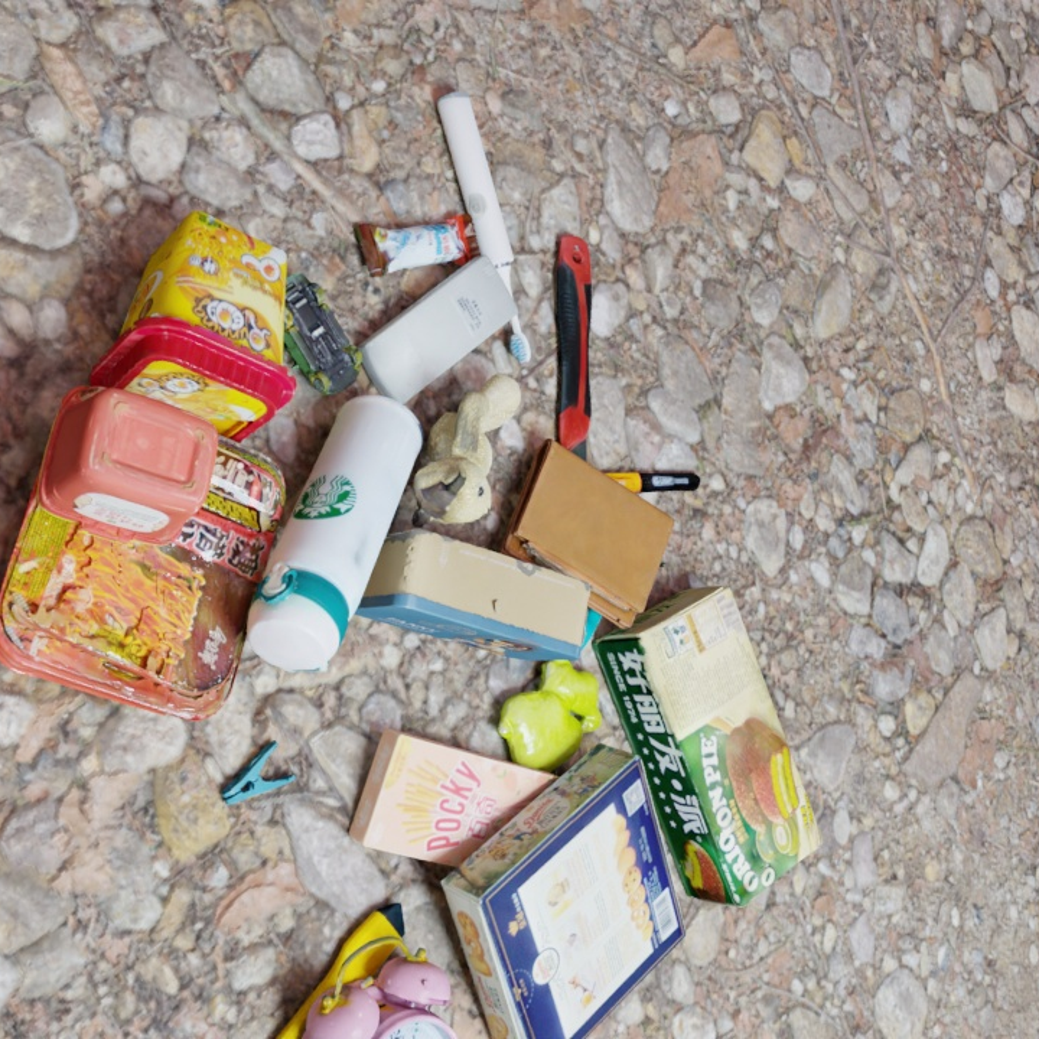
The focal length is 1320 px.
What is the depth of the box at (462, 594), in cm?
97.3
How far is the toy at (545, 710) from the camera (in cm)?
103.5
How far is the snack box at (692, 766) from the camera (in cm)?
109.4
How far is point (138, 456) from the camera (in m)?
0.736
